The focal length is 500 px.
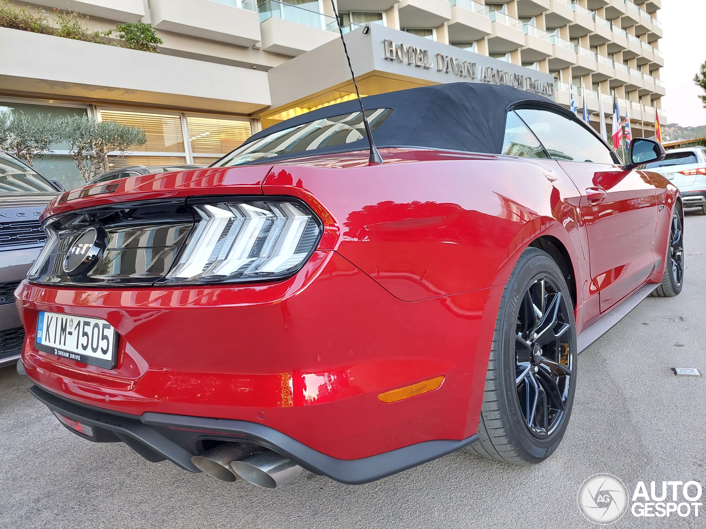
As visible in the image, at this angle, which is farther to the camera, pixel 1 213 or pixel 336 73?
pixel 336 73

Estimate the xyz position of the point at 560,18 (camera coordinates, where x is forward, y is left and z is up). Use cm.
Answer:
(2998, -1252, 1490)

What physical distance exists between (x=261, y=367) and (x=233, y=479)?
1.28 ft

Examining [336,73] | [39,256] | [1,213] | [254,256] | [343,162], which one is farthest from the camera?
[336,73]

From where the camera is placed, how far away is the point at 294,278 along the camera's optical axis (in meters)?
1.11

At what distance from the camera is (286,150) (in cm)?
222

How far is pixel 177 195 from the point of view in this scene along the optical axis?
1251 millimetres

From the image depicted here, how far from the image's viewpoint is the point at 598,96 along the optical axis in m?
33.0

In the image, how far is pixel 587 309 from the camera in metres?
2.22

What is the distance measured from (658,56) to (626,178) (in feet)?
171

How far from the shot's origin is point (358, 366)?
1.17m

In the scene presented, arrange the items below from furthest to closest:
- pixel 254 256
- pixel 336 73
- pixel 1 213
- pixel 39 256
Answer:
pixel 336 73 > pixel 1 213 > pixel 39 256 > pixel 254 256

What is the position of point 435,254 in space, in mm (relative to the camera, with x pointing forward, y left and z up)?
(1289, -215, 25)

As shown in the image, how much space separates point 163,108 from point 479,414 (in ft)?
47.1

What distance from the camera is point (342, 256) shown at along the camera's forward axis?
3.71 ft

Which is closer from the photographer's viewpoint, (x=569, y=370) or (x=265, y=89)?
(x=569, y=370)

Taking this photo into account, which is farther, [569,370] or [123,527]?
[569,370]

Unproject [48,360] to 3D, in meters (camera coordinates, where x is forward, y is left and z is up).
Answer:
(1.58, 0.97, -0.31)

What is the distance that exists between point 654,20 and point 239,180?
54.8 metres

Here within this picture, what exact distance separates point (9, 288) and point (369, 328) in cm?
232

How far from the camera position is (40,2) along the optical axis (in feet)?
38.0

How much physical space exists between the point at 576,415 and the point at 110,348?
1.81m

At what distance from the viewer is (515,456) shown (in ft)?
5.20
